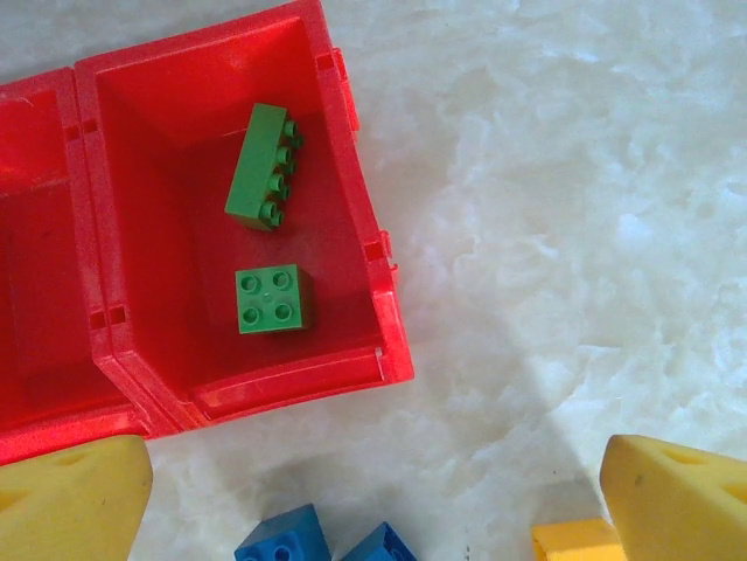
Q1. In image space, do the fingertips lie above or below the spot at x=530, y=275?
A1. The fingertips appear below the spot at x=530, y=275 in the image.

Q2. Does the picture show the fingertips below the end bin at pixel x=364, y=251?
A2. Yes.

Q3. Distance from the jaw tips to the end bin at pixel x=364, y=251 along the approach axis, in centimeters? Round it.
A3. Something like 11 cm.

